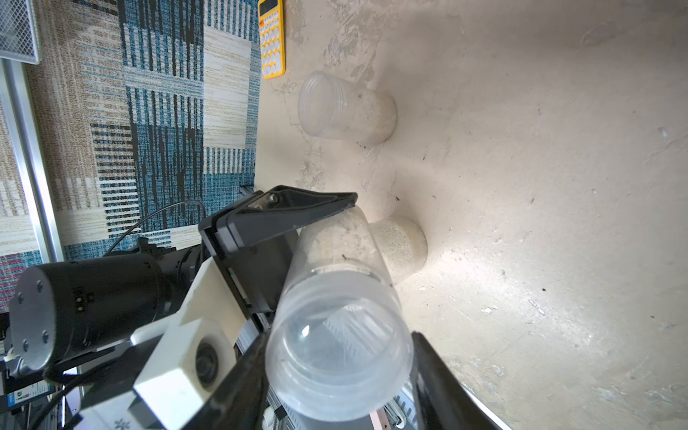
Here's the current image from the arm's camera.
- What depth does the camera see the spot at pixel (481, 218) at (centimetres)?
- About 27.7 centimetres
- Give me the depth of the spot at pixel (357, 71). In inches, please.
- About 14.7 inches
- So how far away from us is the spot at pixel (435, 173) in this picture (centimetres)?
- About 30.7 centimetres
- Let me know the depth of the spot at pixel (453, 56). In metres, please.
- About 0.276 metres
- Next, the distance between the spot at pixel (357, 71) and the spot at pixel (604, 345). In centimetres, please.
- About 41.1 centimetres
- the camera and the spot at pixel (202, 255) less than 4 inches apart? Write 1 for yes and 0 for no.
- 0
